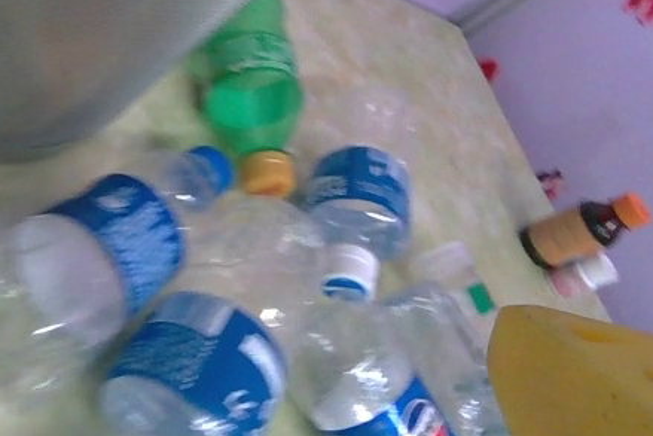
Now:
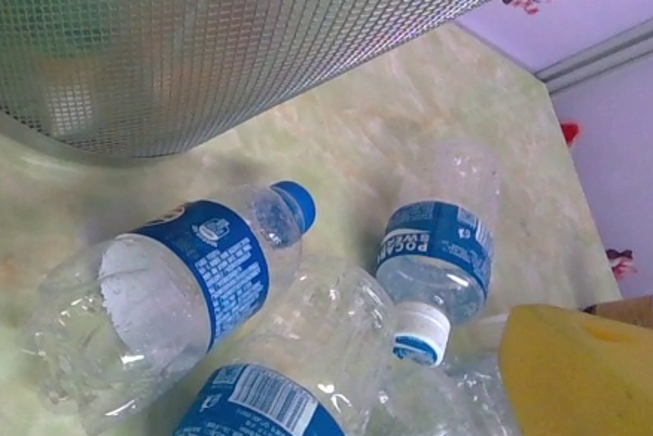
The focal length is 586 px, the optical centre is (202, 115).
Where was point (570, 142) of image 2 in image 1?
[490, 78]
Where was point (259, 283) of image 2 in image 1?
[173, 242]
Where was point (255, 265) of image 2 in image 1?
[167, 226]
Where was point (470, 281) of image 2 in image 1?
[391, 216]
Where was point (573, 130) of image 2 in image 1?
[491, 66]
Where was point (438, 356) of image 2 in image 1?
[367, 291]
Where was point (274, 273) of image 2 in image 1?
[189, 231]
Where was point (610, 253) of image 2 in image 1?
[540, 176]
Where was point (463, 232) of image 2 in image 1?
[376, 170]
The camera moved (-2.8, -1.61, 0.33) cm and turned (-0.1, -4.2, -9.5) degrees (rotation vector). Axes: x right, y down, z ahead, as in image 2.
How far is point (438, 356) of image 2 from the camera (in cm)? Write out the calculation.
Match in image 1: (367, 291)
Lens distortion: small
With the camera's turn undone = (367, 291) rotated by (0.1, 4.2, 9.5) degrees = (382, 323)
Shift in x = 382 − 438 = -56 px
Pixels from centre = 382 − 202 = 180 px
Depth = (focal length × move right − pixels from centre × move ahead) ÷ shift = (586 × (-2.8) − 180 × 0.33) ÷ (-56) = (-1640.8 − 59.4) ÷ (-56) = -1700.2 ÷ (-56) = 30.4 cm
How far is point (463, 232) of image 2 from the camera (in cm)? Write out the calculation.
Match in image 1: (376, 170)
Lens distortion: small
With the camera's turn undone = (376, 170) rotated by (0.1, 4.2, 9.5) degrees = (412, 203)
Shift in x = 412 − 463 = -51 px
Pixels from centre = 412 − 202 = 210 px
Depth = (focal length × move right − pixels from centre × move ahead) ÷ shift = (586 × (-2.8) − 210 × 0.33) ÷ (-51) = (-1640.8 − 69.3) ÷ (-51) = -1710.1 ÷ (-51) = 33.5 cm
